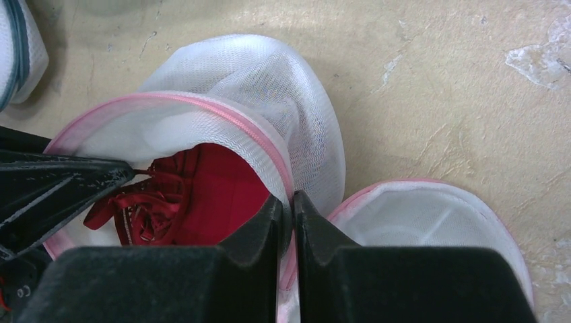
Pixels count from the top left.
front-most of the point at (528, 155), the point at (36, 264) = point at (528, 155)
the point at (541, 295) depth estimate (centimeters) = 17.5
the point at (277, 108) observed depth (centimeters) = 16.4
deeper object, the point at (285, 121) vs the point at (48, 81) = point at (48, 81)
